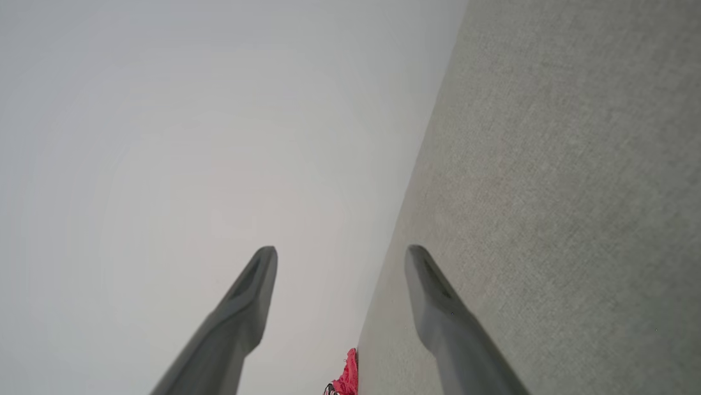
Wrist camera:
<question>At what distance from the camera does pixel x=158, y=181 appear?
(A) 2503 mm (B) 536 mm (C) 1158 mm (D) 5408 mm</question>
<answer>(B) 536 mm</answer>
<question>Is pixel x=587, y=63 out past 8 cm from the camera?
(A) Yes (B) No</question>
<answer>(A) Yes</answer>
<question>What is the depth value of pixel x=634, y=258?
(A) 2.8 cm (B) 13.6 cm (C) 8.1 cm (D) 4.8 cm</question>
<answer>(B) 13.6 cm</answer>
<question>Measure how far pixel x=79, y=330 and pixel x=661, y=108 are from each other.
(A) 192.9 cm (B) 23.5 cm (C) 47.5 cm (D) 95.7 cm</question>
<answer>(D) 95.7 cm</answer>
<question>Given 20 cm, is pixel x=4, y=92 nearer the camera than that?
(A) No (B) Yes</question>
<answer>(A) No</answer>
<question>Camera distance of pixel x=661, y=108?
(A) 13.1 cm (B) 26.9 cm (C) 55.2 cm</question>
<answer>(A) 13.1 cm</answer>
